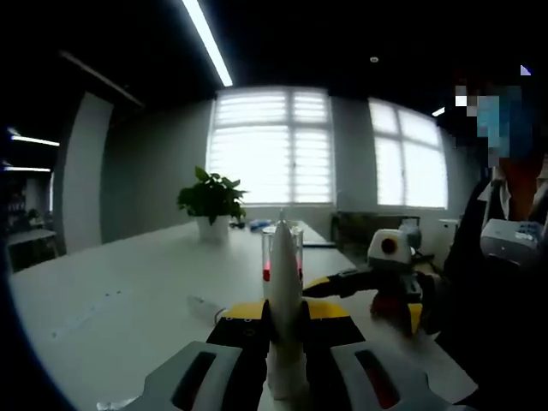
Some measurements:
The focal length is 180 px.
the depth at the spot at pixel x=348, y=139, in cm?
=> 231.1
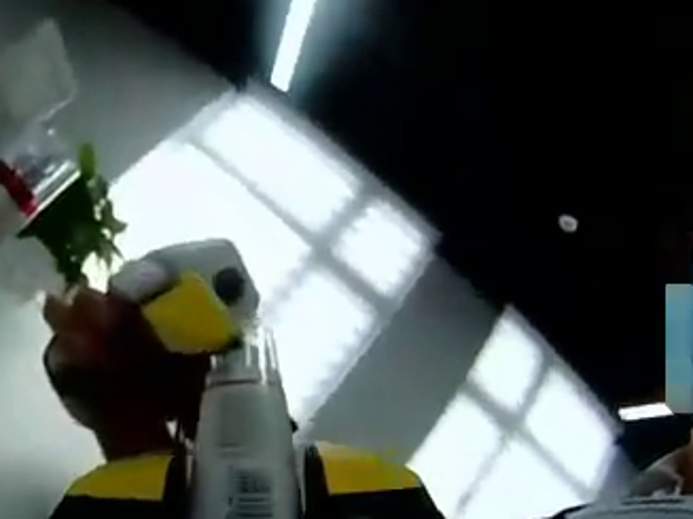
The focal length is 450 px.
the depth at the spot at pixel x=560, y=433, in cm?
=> 292.4
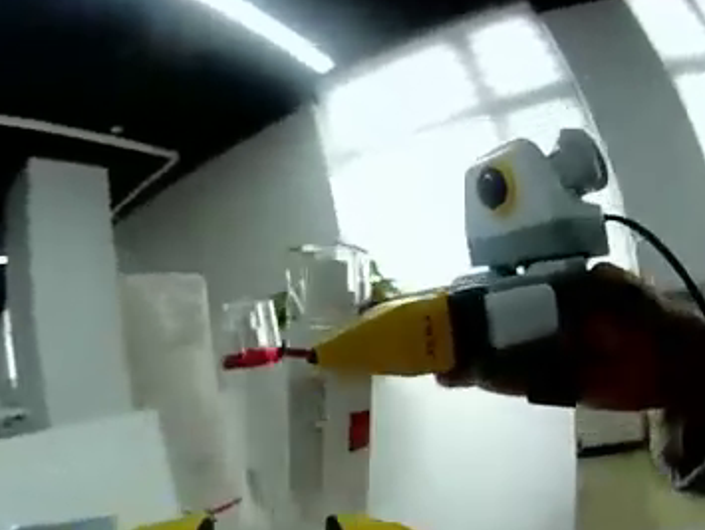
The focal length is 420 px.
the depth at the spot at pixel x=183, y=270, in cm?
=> 345.7
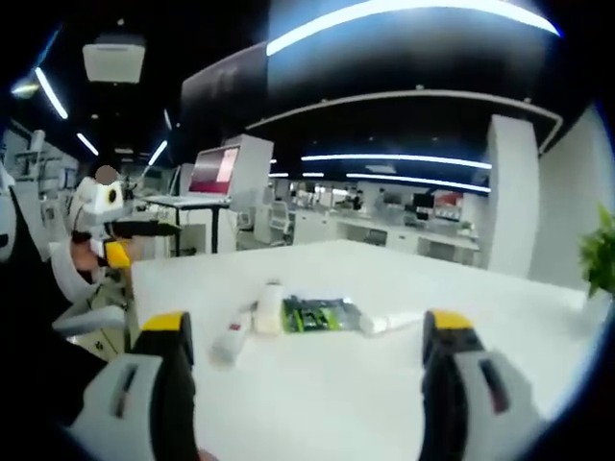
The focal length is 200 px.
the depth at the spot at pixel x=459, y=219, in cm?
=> 396.9
